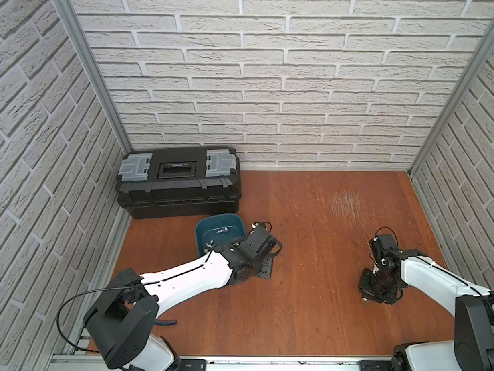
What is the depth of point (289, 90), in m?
0.997
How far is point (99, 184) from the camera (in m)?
0.984
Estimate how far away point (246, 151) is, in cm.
120.8
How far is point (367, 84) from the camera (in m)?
0.976
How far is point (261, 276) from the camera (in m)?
0.771
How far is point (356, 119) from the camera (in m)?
1.084
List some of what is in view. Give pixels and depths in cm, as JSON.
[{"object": "black plastic toolbox", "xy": [174, 181], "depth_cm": 95.3}]
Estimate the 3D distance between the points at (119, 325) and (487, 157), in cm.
103.5
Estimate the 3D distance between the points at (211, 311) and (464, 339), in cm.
63.0
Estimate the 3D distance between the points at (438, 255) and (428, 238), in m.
0.065
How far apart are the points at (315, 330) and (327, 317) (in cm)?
5.3
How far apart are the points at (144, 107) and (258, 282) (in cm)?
73.1
